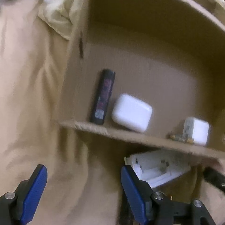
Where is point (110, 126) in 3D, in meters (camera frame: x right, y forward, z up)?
(-0.002, 0.196, -0.019)

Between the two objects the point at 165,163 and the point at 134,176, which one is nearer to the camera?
the point at 134,176

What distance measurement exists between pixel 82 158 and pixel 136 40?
20.3 centimetres

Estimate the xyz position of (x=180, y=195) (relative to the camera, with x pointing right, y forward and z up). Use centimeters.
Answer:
(11.9, 19.2, -12.9)

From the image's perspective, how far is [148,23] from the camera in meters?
0.195

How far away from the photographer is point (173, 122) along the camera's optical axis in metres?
0.221

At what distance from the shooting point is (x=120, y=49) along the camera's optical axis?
216 mm

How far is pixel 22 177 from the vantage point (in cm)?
14.2

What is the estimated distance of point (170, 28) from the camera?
194 mm

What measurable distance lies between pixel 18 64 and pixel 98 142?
176 mm

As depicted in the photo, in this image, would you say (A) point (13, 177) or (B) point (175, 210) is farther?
(A) point (13, 177)

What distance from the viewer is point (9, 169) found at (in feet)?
0.461

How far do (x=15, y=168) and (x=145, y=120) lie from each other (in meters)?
0.184

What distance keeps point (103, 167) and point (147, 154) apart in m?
0.058

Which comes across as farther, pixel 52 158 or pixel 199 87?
pixel 199 87

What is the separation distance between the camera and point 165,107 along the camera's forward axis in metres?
0.222

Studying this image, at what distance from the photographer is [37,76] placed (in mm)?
189

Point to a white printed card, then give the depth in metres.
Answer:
[153,168], 0.160 metres
